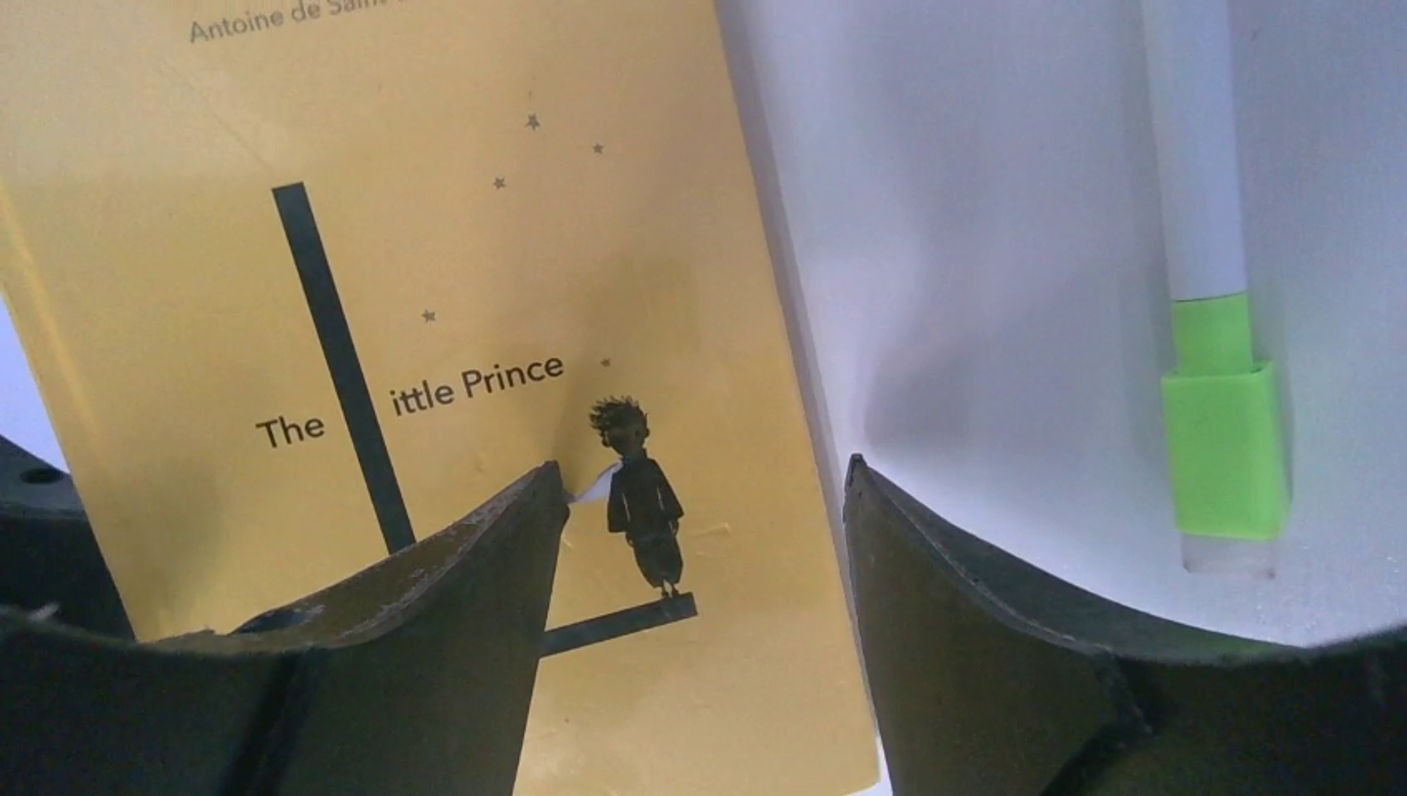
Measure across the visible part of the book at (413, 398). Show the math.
Real size: about 16.2 cm
Endpoints: (45, 398), (800, 398)
Apparent size = 800 - 45 = 755 px
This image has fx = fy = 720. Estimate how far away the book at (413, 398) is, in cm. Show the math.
Depth = focal length * real size / apparent size = 720 * 16.2 / 755 = 15.4 cm
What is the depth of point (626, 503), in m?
0.159
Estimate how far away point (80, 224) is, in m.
0.146
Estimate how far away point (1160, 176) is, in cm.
10.6
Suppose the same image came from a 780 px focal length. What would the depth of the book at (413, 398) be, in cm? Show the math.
Depth = focal length * real size / apparent size = 780 * 16.2 / 755 = 16.7 cm
